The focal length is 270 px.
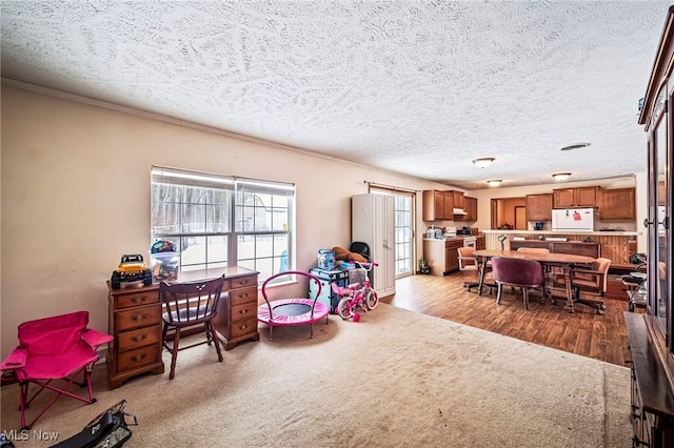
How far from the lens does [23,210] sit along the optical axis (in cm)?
222

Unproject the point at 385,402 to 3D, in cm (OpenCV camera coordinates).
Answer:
(36, 129, 195)

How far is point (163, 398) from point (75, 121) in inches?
99.8

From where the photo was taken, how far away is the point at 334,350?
8.95 ft

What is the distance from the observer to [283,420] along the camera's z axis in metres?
1.78

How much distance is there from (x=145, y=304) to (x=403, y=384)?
7.38 feet

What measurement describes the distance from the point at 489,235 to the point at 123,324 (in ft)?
28.0

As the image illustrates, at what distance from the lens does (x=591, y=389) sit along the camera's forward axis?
208cm

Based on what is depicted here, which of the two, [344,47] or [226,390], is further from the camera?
[226,390]

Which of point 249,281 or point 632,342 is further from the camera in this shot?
point 249,281

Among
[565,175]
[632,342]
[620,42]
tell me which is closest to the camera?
[632,342]

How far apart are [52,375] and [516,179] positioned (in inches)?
336

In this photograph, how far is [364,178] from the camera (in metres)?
5.34

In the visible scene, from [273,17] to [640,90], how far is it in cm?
303

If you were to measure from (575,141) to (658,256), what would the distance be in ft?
10.7

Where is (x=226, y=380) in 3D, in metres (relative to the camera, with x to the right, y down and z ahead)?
(-0.92, 1.30, 2.23)

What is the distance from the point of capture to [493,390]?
2.07 m

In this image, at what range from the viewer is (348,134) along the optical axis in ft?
11.4

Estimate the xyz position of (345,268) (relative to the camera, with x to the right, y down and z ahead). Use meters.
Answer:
(0.14, 0.68, 4.10)

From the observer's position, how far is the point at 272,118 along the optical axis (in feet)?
9.72

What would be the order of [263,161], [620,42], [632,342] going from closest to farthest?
[632,342] < [620,42] < [263,161]

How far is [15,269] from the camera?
2.19m

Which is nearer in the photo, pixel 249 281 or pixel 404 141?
pixel 249 281
